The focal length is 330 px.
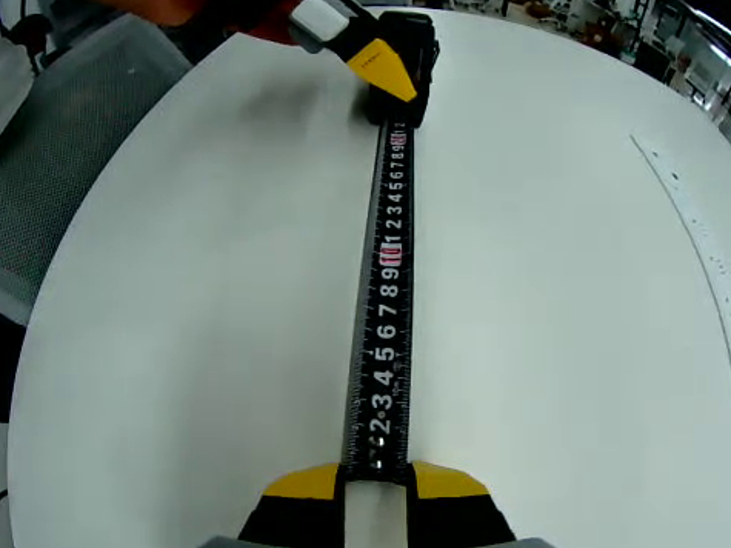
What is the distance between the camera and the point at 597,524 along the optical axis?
0.091 meters

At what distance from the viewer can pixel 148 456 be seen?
119 millimetres

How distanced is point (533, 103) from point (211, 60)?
0.447 metres

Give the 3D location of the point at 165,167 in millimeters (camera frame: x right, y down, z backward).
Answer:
(-172, -97, -234)

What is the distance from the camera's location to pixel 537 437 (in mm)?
120

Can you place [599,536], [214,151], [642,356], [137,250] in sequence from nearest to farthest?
1. [599,536]
2. [642,356]
3. [137,250]
4. [214,151]

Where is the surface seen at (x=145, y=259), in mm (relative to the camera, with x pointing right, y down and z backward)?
(-146, -14, -182)

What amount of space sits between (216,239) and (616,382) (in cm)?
24.5

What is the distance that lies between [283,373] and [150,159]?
0.820ft

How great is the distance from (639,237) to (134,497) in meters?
0.363

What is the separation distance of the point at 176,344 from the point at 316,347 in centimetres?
7.9

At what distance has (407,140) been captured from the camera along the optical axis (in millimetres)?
210

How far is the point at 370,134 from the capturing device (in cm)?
23.0

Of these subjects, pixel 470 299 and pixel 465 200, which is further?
pixel 465 200

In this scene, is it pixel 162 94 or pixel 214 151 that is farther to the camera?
pixel 162 94

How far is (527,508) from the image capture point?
0.337ft

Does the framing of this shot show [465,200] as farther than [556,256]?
Yes

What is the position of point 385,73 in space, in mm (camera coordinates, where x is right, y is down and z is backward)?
(11, -128, -178)

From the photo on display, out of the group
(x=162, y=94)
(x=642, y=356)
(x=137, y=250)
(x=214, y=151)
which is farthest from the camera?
(x=162, y=94)

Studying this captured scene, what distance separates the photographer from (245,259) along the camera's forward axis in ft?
0.576

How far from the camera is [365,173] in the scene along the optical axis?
0.207 m

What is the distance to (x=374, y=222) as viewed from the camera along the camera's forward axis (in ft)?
0.565

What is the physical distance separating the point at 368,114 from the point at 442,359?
0.198m
